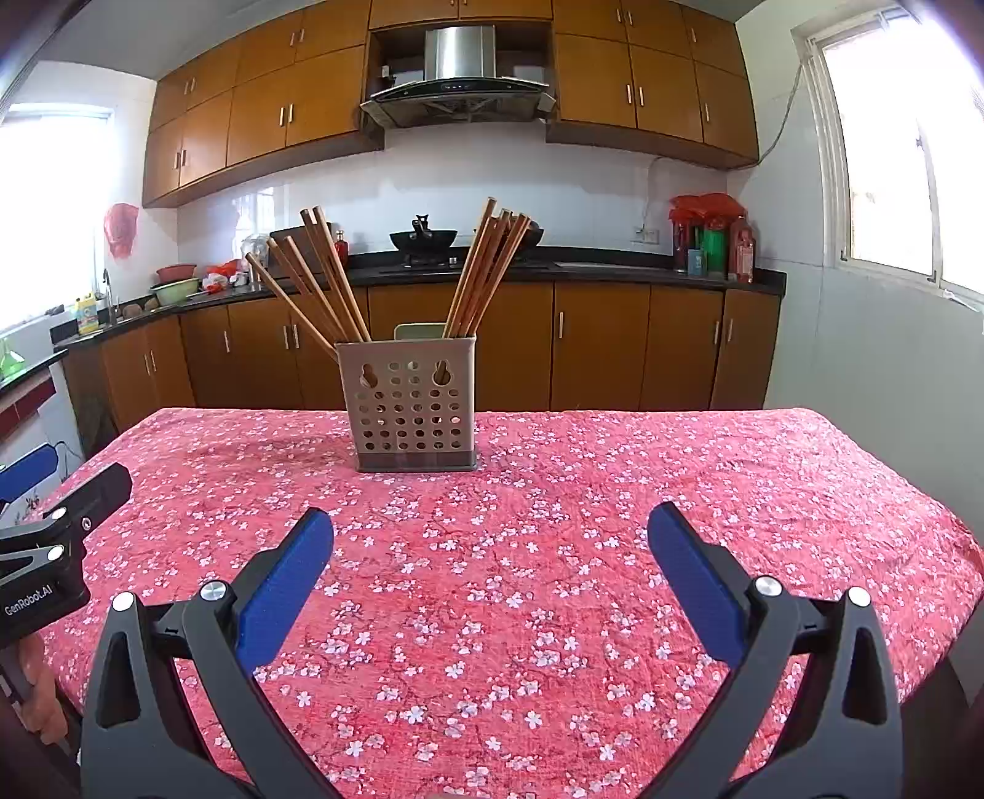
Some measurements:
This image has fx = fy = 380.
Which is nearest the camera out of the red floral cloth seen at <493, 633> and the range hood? red floral cloth
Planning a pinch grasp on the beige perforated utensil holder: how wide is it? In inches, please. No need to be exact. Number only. 5
